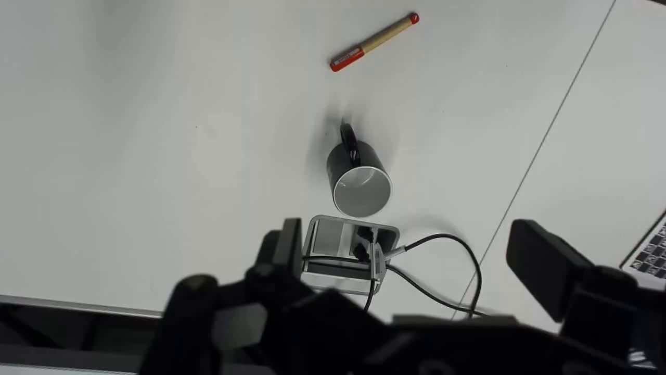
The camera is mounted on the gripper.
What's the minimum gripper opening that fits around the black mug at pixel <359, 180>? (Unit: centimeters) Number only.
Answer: 7.6
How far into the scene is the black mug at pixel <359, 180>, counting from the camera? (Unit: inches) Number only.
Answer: 23.1
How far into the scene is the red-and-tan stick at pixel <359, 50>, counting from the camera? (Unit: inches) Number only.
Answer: 20.0
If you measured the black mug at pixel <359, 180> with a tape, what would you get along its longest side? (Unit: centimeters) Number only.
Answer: 11.5
